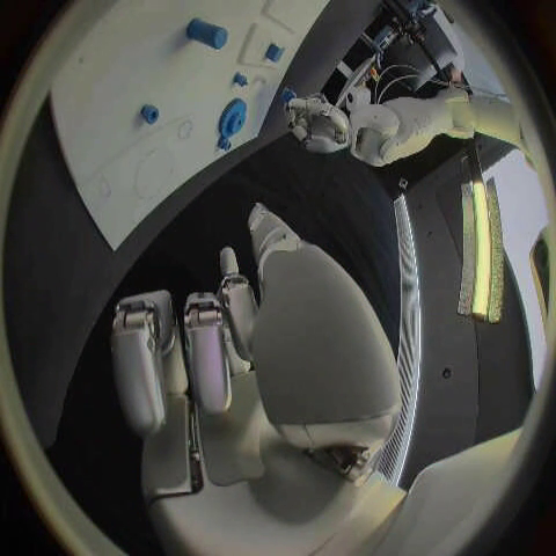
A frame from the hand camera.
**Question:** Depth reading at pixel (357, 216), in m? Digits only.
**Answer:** 1.22

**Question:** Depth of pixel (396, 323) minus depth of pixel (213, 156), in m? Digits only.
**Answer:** 0.94

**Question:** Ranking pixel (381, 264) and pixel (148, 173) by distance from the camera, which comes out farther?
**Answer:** pixel (381, 264)

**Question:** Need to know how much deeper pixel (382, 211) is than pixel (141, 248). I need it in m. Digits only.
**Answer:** 1.43

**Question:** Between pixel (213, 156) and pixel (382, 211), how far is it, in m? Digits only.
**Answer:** 2.11

